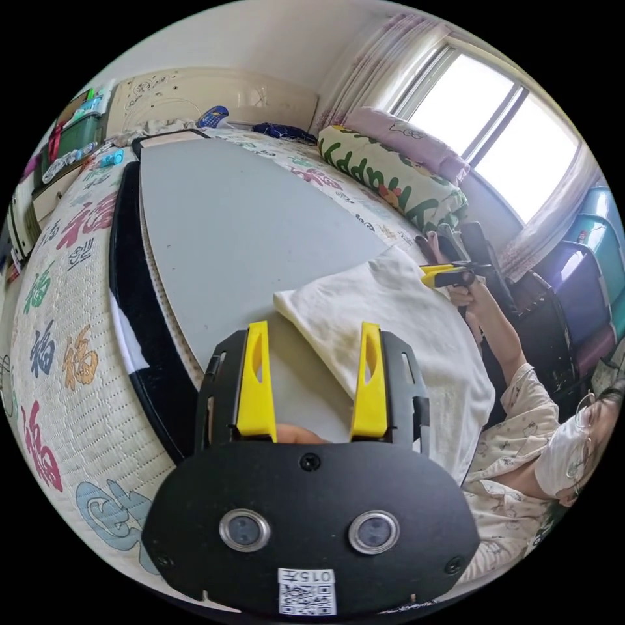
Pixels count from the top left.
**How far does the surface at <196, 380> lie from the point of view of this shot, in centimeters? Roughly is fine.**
The camera is 16 cm from the surface at <196, 380>.

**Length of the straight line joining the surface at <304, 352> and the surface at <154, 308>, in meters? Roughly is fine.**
Close to 0.20 m.

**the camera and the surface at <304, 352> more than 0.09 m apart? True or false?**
True

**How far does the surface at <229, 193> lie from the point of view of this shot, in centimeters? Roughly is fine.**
Depth: 35 cm.

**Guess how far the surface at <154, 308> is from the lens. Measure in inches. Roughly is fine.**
About 7 in.

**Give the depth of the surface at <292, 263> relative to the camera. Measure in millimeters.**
Somewhere near 294 mm.

